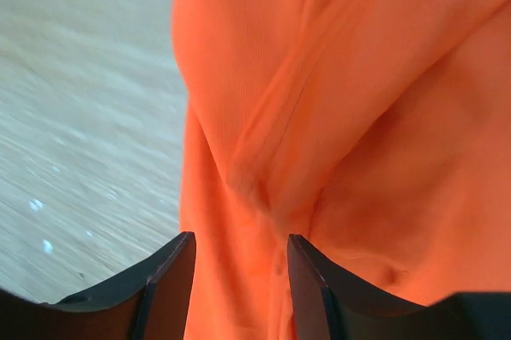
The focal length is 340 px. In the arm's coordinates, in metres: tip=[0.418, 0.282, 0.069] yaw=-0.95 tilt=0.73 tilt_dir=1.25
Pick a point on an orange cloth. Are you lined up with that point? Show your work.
Orange cloth: at (351, 126)
Going straight down, the gripper lands at: (265, 219)
Error right in the image ≈ 0.039 m
Error up in the image ≈ 0.050 m
Image right, in the arm's axes = (cos(yaw), sin(yaw)) = (cos(-0.95), sin(-0.95)) = (0.582, -0.813)
Image up, in the arm's axes = (-sin(yaw), cos(yaw)) = (0.813, 0.582)
Move = error right × image right + error up × image up = 0.039 × (0.582, -0.813) + 0.050 × (0.813, 0.582) = (0.063, -0.003) m
Goal = tip + move = (0.418, 0.282) + (0.063, -0.003) = (0.481, 0.279) m
Length of the move = √(0.063² + (-0.003)²) = 0.063 m
Lined up (within 0.02 m)? 0.063 ≥ 0.02, so no
